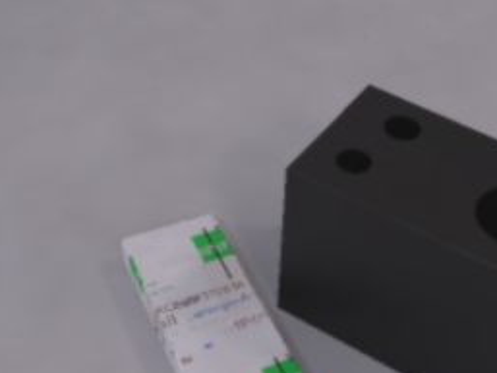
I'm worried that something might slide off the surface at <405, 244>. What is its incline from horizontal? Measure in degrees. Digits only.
90

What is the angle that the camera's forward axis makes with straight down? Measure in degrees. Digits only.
46

